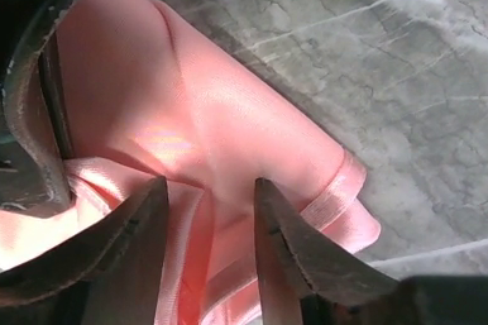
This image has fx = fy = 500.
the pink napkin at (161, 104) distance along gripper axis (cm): 1.4
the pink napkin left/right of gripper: left
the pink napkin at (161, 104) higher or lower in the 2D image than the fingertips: higher
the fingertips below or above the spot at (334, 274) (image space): above
